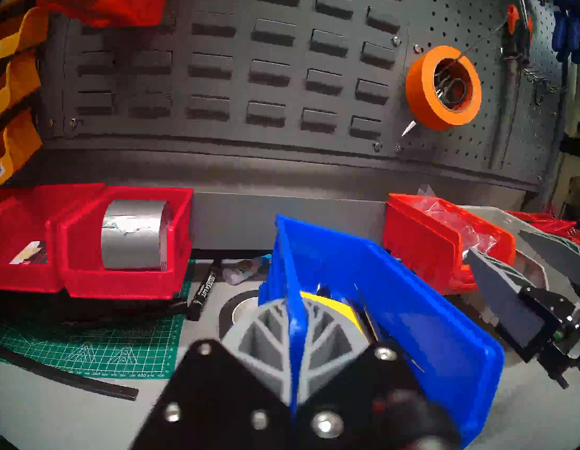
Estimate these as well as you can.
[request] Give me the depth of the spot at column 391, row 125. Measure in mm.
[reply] 374 mm
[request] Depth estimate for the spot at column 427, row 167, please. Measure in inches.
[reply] 16.5 in
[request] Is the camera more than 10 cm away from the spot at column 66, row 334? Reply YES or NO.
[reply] YES
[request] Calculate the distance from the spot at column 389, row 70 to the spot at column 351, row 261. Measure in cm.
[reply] 28.5 cm
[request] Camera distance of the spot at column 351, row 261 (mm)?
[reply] 251 mm
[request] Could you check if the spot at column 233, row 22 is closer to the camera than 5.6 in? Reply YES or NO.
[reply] NO
